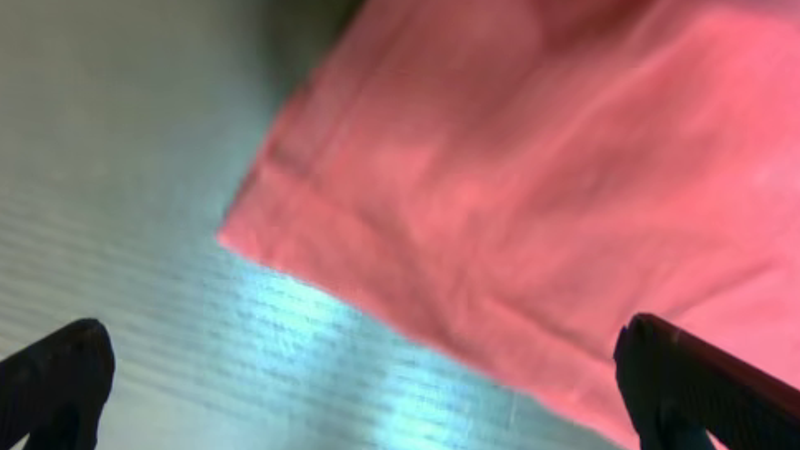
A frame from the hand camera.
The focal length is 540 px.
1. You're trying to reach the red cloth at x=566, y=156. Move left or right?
right
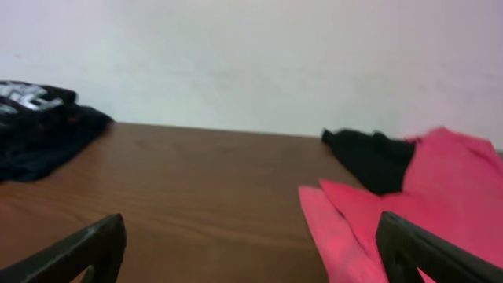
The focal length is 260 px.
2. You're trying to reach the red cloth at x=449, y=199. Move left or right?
right
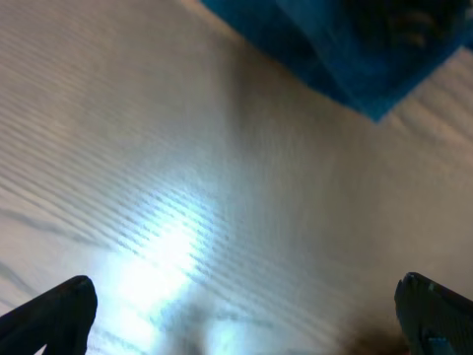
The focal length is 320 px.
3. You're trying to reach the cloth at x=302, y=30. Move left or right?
right
